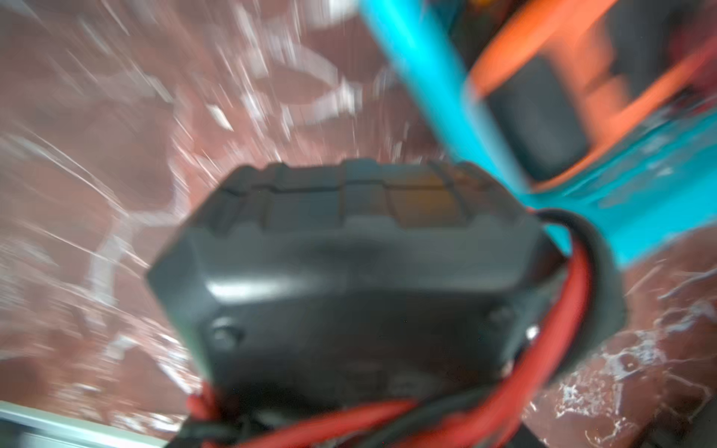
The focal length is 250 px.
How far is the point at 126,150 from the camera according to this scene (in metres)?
0.206

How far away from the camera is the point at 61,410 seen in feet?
0.808

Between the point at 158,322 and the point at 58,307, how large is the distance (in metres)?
0.092

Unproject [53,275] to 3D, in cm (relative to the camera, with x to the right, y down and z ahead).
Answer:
(-26.6, 4.6, 22.4)

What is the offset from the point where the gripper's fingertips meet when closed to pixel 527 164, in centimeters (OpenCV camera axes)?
(8.8, -7.7, 3.2)

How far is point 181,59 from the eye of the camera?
0.194m

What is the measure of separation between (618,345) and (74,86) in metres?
0.505

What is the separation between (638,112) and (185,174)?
0.940ft

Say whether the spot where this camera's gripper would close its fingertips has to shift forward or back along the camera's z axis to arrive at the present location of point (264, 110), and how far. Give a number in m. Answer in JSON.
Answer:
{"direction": "forward", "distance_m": 0.104}

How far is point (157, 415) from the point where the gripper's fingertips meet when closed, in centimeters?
27.5

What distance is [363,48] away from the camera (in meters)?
0.191

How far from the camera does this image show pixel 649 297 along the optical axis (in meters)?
0.220

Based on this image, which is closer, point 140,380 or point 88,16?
point 88,16

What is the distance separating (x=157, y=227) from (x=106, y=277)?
6.6 cm

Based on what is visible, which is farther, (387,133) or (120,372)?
(120,372)

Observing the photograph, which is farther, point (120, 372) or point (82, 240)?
point (120, 372)

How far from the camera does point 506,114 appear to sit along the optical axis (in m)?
0.117

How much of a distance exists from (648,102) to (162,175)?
309mm

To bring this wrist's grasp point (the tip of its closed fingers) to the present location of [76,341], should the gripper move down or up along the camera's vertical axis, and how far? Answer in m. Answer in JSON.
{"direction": "down", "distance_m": 0.054}

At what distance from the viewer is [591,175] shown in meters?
0.137

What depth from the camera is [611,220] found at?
11.1 cm

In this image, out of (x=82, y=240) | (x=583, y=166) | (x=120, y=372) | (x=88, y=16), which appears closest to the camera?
(x=583, y=166)

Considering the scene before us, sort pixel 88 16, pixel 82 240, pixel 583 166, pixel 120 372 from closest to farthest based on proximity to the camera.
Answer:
pixel 583 166, pixel 88 16, pixel 82 240, pixel 120 372

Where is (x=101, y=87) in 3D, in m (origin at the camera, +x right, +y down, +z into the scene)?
(-0.197, -0.098, 0.198)

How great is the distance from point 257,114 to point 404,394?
0.201 m

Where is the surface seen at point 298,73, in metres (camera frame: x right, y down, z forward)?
(-0.041, -0.106, 0.194)

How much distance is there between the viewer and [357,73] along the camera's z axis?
0.194m
